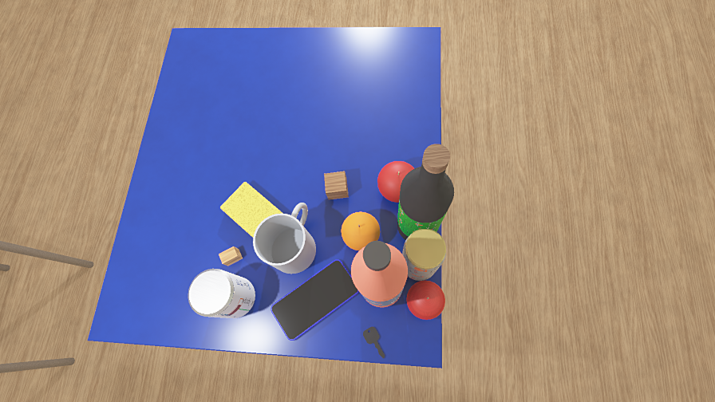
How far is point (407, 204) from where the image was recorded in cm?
53.2

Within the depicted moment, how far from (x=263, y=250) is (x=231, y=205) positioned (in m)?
0.126

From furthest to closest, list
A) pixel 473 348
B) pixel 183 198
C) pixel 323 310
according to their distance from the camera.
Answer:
pixel 473 348 → pixel 183 198 → pixel 323 310

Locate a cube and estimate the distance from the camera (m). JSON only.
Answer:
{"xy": [336, 185], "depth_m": 0.711}

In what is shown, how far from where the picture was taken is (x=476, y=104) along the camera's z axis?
1726mm

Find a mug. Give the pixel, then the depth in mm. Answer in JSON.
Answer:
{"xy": [285, 242], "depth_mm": 721}

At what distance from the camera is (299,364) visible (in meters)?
1.432

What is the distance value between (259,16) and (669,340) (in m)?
2.276

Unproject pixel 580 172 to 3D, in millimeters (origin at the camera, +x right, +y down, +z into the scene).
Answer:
(930, -118, 1587)

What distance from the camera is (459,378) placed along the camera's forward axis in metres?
1.376

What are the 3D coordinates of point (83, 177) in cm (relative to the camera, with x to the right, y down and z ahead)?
(-126.8, -10.9, 176.0)

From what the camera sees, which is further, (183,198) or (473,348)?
(473,348)

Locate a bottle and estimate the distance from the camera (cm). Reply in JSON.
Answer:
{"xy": [379, 277], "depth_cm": 45.3}

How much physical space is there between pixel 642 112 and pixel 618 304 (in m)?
0.845

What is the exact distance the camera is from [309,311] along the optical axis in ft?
2.207

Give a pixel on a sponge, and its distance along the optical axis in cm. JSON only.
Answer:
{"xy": [248, 208], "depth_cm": 72.5}

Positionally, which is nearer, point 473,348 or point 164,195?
point 164,195

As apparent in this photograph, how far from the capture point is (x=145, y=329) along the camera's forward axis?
27.26 inches

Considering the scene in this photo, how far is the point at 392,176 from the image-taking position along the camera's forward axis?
2.218ft

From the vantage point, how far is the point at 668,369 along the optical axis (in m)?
1.335

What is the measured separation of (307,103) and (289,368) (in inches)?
41.33
